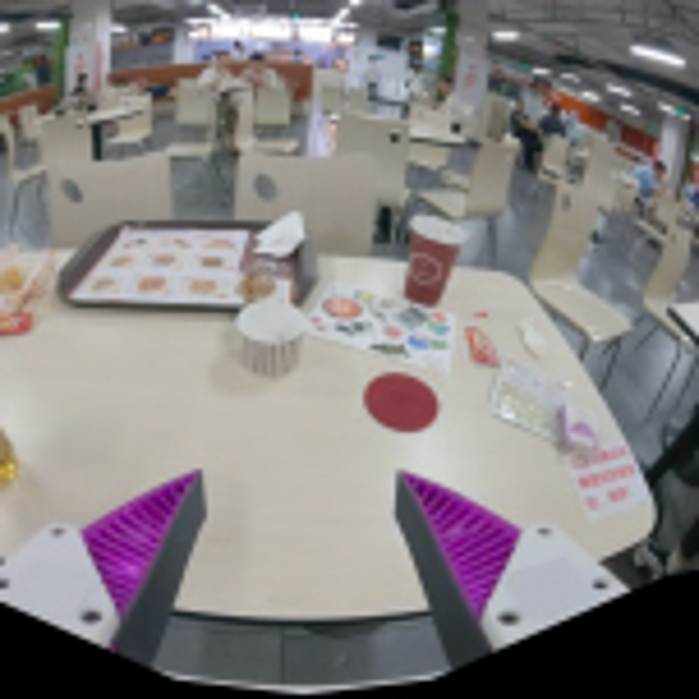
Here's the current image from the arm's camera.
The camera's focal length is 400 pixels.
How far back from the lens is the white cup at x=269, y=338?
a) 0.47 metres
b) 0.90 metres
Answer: a
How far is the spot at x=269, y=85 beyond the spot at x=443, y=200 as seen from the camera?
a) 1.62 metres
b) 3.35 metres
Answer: a
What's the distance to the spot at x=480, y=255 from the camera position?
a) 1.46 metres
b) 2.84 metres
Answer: b
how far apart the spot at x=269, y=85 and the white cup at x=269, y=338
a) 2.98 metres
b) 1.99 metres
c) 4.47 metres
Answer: c
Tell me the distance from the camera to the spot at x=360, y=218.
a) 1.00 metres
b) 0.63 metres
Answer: a
